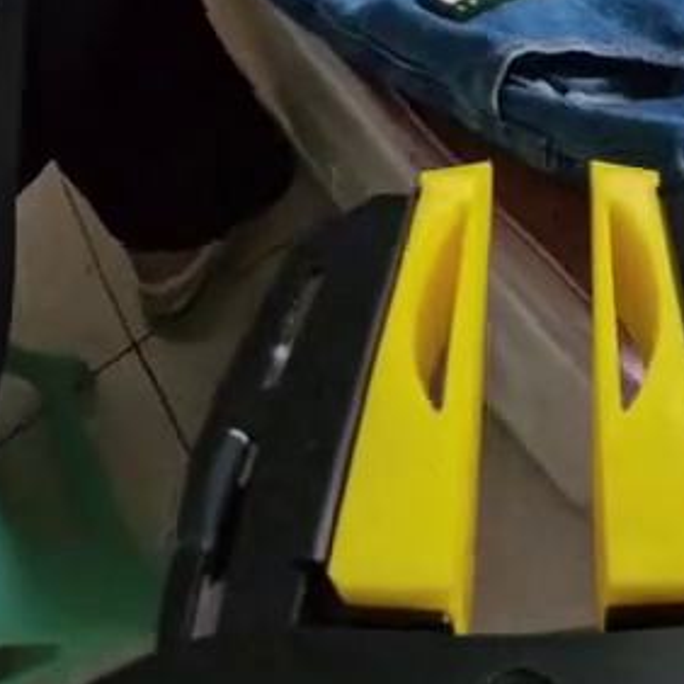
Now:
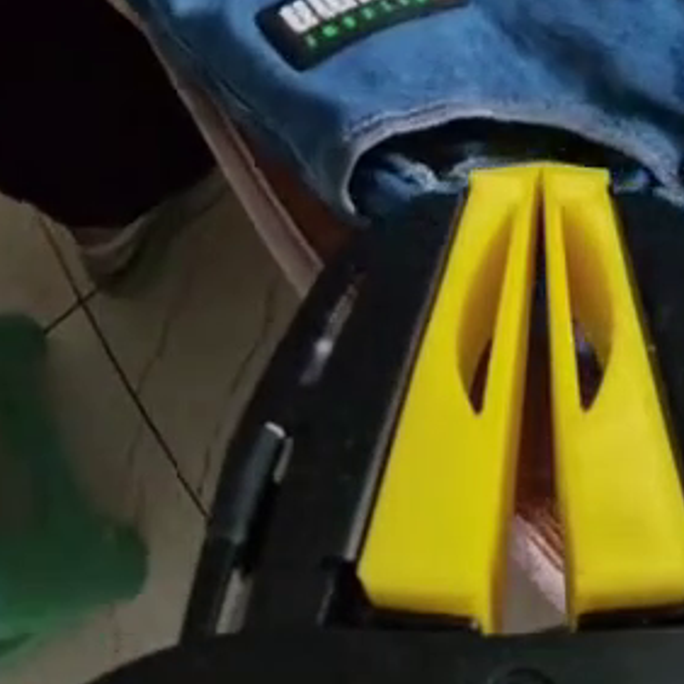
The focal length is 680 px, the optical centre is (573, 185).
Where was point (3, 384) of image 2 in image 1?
[56, 414]
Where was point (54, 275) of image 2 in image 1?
[108, 321]
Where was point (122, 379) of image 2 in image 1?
[186, 422]
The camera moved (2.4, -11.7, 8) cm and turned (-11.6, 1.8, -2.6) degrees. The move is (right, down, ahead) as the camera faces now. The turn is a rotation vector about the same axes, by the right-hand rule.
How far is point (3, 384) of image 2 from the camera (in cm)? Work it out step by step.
In image 1: (56, 414)
Lens distortion: too large to triangulate
Depth ≈ 66.0 cm
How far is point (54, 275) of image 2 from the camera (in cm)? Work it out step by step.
In image 1: (108, 321)
Lens distortion: too large to triangulate
Depth ≈ 74.2 cm
